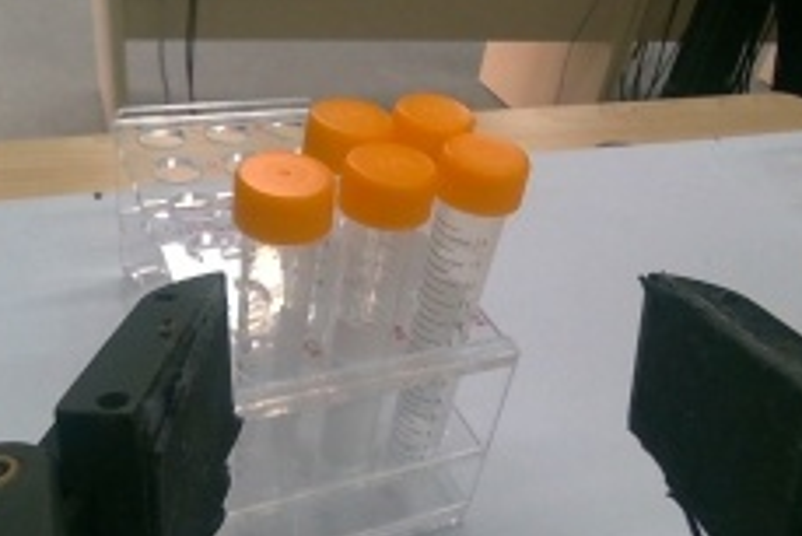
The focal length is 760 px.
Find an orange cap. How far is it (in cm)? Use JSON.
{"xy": [281, 183], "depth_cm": 15.5}
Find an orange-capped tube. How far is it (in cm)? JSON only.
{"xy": [348, 120], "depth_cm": 18.0}
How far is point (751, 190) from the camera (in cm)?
45.5
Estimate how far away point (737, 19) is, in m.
1.387
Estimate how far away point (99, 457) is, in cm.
7.0
